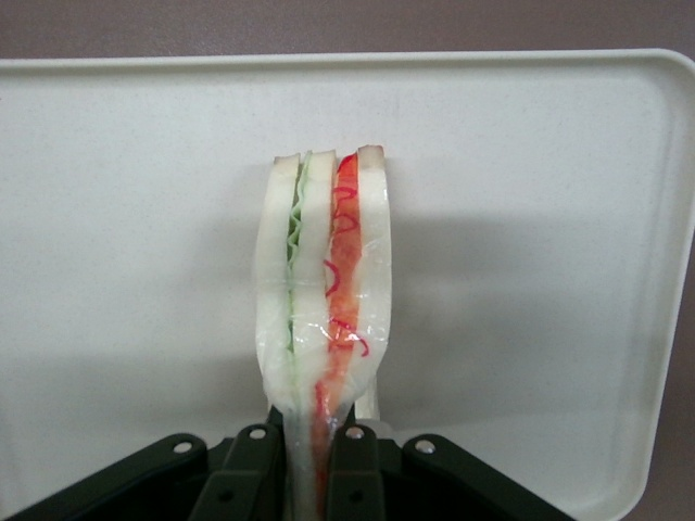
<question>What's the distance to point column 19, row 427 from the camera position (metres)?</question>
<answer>approximately 0.226 m</answer>
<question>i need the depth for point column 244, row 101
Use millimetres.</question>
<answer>approximately 192 mm</answer>
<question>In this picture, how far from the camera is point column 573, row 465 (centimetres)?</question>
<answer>approximately 25.0 cm</answer>
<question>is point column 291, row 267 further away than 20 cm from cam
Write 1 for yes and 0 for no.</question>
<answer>0</answer>
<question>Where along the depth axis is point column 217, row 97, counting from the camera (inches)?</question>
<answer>approximately 7.5 in</answer>
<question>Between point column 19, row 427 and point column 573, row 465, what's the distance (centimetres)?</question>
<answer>approximately 31.5 cm</answer>
